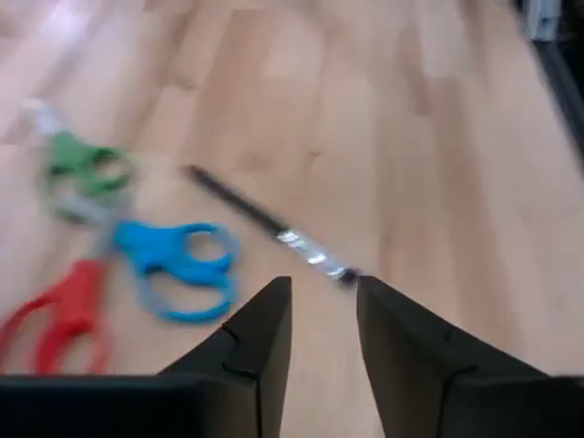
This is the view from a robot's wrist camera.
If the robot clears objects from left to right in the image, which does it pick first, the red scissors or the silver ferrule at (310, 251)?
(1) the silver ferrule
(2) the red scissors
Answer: (2)
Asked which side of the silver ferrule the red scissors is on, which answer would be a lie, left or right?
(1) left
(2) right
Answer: (2)
